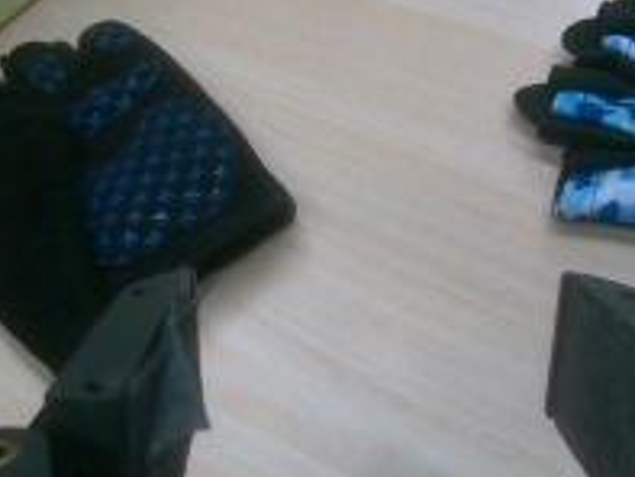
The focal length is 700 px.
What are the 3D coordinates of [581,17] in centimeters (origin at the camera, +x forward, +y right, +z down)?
(21.5, 8.0, -6.6)

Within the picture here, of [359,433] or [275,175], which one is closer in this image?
[359,433]

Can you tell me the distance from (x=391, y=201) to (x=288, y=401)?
6.0 cm

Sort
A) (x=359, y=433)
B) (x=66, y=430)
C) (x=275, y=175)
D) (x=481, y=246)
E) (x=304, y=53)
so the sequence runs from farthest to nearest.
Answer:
(x=304, y=53), (x=275, y=175), (x=481, y=246), (x=359, y=433), (x=66, y=430)

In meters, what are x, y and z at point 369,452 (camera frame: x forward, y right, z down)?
(0.142, 0.011, 0.044)

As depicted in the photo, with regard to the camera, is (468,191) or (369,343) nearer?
(369,343)

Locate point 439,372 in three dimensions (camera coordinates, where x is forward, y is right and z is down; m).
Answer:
(0.151, 0.027, 0.029)

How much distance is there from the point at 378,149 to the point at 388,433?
80mm

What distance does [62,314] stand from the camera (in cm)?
15.8

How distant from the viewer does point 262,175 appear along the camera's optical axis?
177 mm

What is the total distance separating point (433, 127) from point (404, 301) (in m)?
0.057

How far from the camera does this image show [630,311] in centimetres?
8.6

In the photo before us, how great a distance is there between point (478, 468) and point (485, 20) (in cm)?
14.0

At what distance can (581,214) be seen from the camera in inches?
6.48

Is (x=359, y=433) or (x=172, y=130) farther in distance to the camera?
(x=172, y=130)

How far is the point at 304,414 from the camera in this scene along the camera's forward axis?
14.8 cm

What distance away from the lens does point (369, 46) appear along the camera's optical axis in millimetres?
218

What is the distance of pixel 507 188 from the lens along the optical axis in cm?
17.9

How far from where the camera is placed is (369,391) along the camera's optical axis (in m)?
0.150

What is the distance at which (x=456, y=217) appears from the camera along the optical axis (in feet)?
0.575

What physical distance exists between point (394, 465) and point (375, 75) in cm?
11.7

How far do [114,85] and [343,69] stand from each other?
0.220 ft

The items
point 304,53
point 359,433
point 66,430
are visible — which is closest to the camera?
point 66,430
